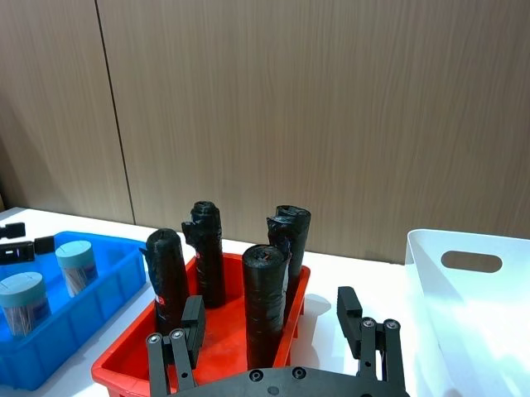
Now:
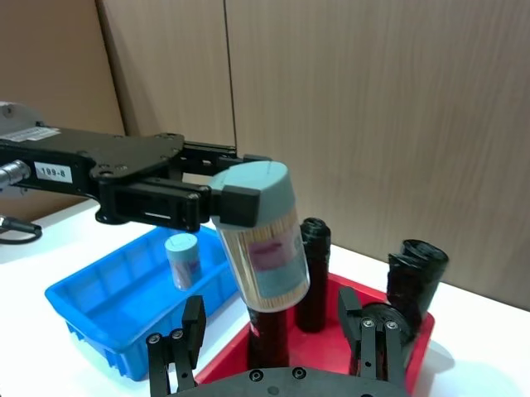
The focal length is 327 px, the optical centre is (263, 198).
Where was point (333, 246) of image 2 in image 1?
[227, 241]
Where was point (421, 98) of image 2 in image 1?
[280, 101]
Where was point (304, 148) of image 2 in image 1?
[190, 152]
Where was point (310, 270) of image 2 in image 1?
[205, 247]
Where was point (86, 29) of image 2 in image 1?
out of view
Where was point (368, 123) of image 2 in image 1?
[243, 125]
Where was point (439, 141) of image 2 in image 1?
[298, 135]
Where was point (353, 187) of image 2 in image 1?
[237, 182]
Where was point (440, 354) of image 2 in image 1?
[320, 302]
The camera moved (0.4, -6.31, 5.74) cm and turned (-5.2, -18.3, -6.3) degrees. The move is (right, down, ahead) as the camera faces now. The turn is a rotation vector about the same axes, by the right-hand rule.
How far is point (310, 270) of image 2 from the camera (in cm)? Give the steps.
In image 1: (205, 247)
Lens distortion: small
With the camera's turn undone = (205, 247) rotated by (5.2, 18.3, 6.3) degrees = (307, 216)
Parallax in y = 216 − 270 = -54 px
Pixels from centre = 216 − 198 = 18 px
Depth = (focal length × move down − pixels from centre × move ahead) ÷ parallax = (327 × (-6.31) − 18 × 5.74) ÷ (-54) = (-2063.37 − 103.32) ÷ (-54) = -2166.69 ÷ (-54) = 40.1 cm
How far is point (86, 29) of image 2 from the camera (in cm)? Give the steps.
In image 1: out of view, so can't triangulate
Depth by eye ≈ 77.6 cm
